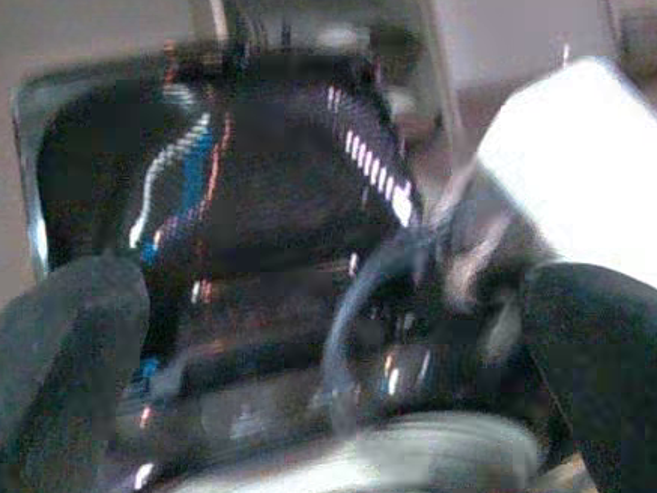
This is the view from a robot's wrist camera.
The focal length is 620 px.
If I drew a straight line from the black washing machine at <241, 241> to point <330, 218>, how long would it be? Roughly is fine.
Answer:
4 inches
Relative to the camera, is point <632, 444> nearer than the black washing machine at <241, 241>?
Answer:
yes
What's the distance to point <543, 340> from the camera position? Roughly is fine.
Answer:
4 inches
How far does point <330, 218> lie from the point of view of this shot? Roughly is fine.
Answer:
27 inches
